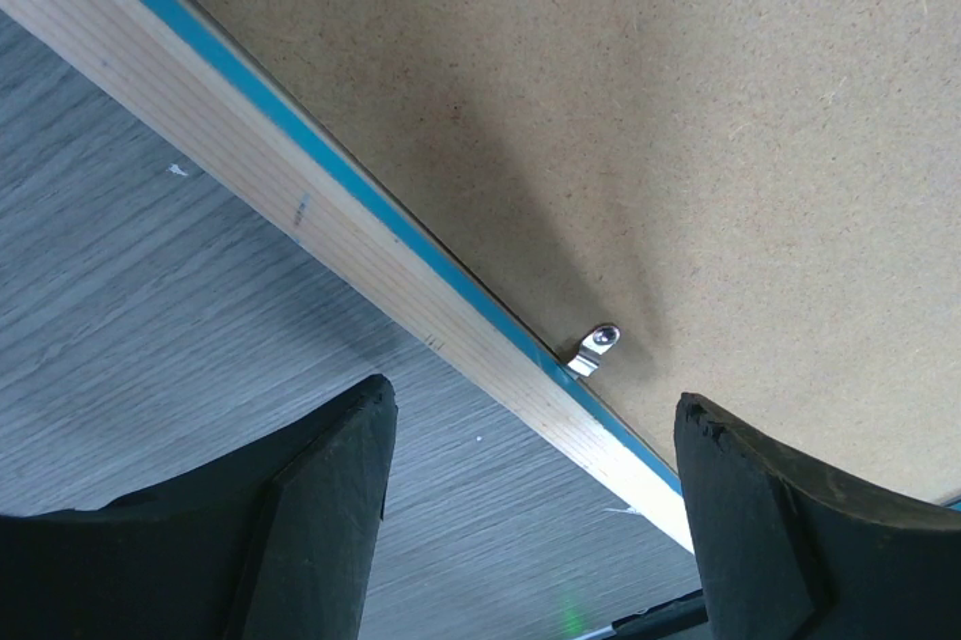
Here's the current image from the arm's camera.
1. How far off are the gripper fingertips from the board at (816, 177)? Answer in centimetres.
8.3 centimetres.
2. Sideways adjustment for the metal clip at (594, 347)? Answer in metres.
0.015 metres to the right.
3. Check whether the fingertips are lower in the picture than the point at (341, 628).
No.
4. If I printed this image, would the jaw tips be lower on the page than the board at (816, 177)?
Yes.
